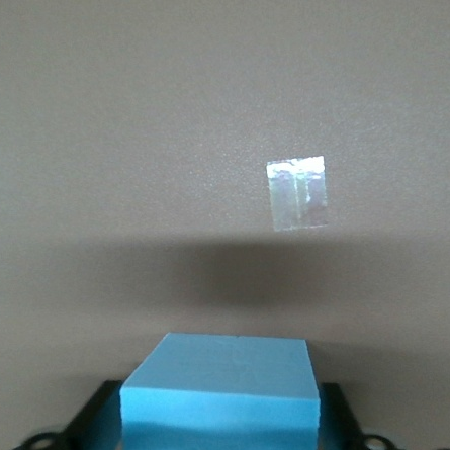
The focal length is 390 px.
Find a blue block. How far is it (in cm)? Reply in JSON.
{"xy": [221, 409], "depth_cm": 12.0}
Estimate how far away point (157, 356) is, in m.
0.144
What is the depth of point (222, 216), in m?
0.165
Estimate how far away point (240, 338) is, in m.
0.168
